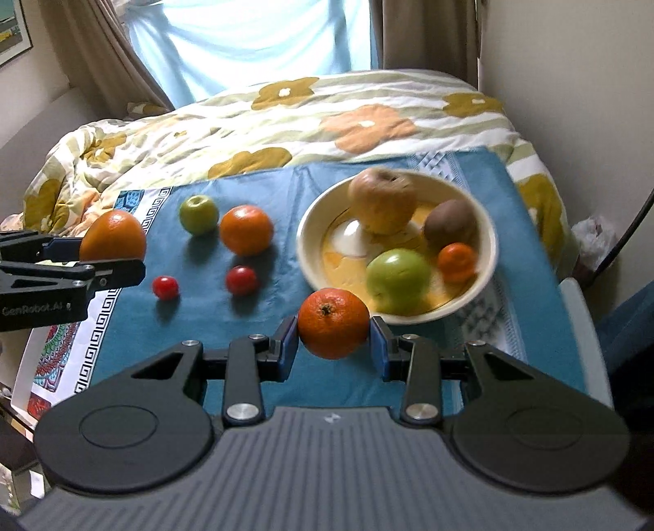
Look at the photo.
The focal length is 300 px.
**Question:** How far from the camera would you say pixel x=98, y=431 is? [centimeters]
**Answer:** I'd estimate 3.9 centimeters.

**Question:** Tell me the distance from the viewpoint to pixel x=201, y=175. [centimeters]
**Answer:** Its depth is about 83.8 centimeters.

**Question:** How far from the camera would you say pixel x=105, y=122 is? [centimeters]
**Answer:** That's 117.2 centimeters.

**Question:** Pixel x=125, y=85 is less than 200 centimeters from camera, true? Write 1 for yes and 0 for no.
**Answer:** 1

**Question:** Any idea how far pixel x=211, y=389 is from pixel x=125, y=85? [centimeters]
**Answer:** About 184.9 centimeters, straight-line.

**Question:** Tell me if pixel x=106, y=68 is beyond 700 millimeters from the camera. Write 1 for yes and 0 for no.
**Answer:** 1

